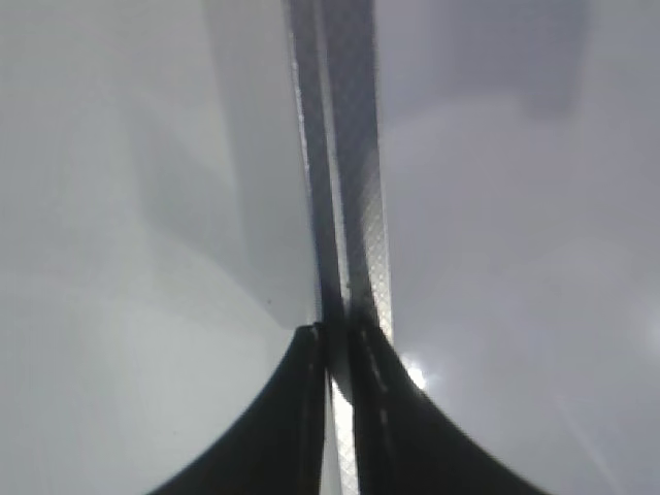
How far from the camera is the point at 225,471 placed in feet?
0.213

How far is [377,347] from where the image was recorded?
0.340ft

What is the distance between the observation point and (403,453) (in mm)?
70

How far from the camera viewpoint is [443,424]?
7.9 cm

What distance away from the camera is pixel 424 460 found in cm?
6.8

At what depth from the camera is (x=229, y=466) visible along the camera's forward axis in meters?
0.067

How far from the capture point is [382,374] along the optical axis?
0.093 meters
